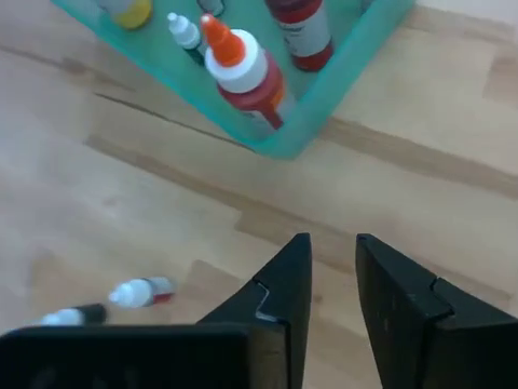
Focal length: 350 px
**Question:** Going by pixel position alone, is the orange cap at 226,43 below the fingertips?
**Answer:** No.

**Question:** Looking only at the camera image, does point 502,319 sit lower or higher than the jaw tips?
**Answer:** In the camera image, point 502,319 appears lower than the jaw tips.

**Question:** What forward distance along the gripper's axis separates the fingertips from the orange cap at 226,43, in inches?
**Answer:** 2.8 in from the fingertips.

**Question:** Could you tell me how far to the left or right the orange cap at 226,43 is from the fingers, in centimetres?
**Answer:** I'd say 4.6 cm to the left.

